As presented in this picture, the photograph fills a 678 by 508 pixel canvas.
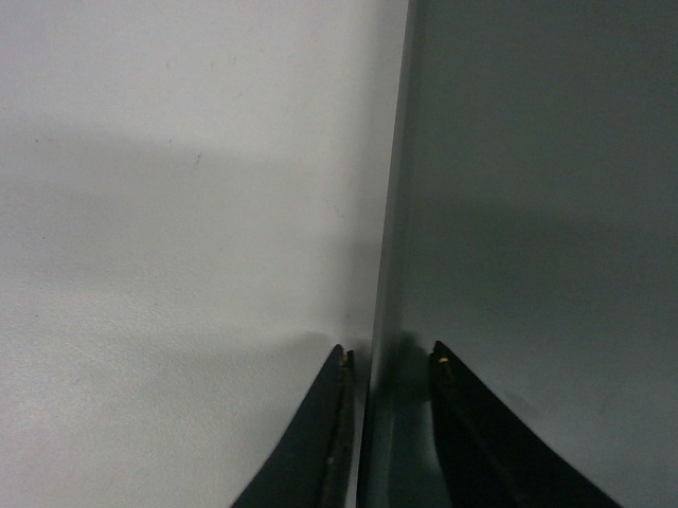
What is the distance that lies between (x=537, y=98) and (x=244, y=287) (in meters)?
0.095

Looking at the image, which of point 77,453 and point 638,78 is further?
point 638,78

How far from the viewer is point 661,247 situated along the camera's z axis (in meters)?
0.118

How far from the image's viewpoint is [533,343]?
11.1 cm

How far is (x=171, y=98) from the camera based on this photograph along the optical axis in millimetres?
116

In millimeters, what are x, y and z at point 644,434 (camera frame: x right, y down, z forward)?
(76, 44, 110)

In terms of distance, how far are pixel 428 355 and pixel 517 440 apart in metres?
0.036

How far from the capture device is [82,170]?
111mm

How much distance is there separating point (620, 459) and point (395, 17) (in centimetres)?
13.5

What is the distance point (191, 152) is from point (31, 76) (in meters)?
0.044

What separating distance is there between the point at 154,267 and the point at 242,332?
0.091 ft

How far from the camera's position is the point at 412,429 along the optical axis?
0.333 feet

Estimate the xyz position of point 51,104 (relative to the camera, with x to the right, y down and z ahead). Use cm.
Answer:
(-7.7, -4.1, 11.1)

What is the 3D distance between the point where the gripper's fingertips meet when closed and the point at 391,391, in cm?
0.8

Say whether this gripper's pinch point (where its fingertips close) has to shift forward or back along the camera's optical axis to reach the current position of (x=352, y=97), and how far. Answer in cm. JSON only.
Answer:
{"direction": "forward", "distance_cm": 2.1}

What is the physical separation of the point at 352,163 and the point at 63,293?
0.260ft

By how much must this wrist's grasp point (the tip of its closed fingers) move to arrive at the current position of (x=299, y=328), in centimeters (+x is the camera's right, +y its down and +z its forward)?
(-2.1, -0.6, 1.0)

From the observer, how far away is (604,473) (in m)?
0.107

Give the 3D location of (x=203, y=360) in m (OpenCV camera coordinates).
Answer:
(-0.036, 0.024, 0.106)

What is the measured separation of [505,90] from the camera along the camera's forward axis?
118 mm

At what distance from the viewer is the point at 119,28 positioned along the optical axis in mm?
118

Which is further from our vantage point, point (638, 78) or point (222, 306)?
point (638, 78)

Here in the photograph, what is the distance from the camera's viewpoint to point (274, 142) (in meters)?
0.116

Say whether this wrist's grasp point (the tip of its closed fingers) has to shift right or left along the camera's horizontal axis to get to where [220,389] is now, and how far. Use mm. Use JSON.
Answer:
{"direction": "left", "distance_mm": 40}
